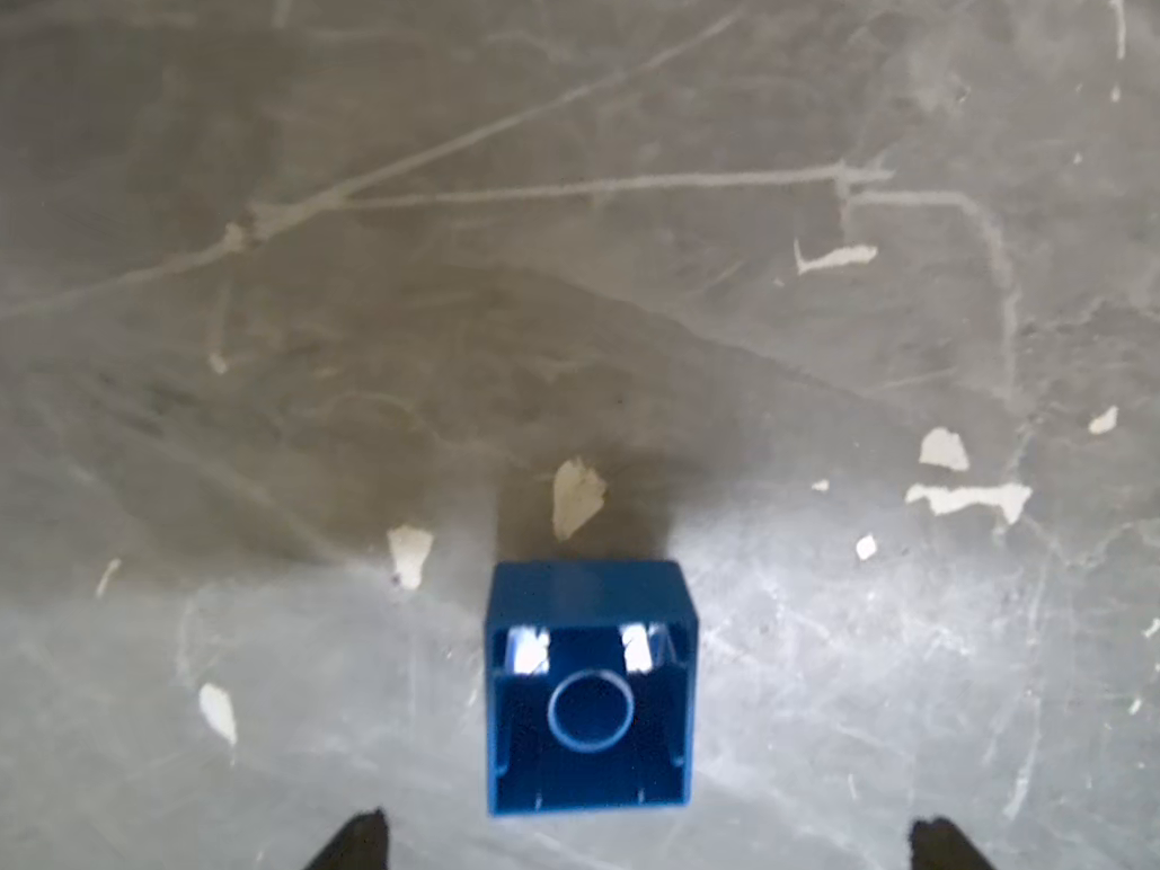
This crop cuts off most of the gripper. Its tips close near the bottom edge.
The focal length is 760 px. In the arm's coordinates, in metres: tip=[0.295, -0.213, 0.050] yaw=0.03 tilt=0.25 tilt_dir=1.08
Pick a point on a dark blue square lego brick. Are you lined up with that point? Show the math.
Dark blue square lego brick: pixel (590, 639)
Spot straight below the gripper: (618, 739)
Offset right in the image ≈ -0.005 m
Offset up in the image ≈ 0.016 m
Image right, in the arm's axes = (cos(yaw), sin(yaw)) = (cos(0.03), sin(0.03)) = (1.000, 0.030)
Image up, in the arm's axes = (-sin(yaw), cos(yaw)) = (-0.030, 1.000)
Move = offset right * image right + offset up * image up = -0.005 * (1.000, 0.030) + 0.016 * (-0.030, 1.000) = (-0.005, 0.016) m
New position = tip + move = (0.295, -0.213) + (-0.005, 0.016) = (0.290, -0.197) m
Distance to move = sqrt((-0.005)^2 + 0.016^2) = 0.017 m
Lined up (within 0.02 m)? 0.017 < 0.02, so yes
